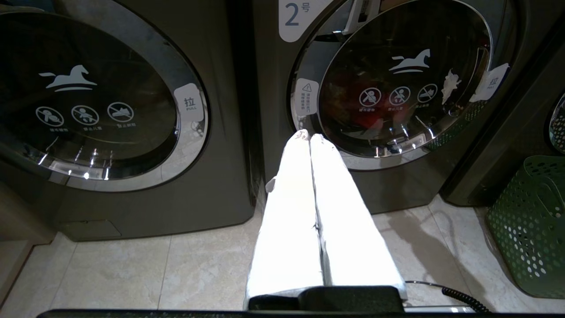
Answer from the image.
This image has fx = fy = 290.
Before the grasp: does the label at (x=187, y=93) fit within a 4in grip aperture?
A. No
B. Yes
B. Yes
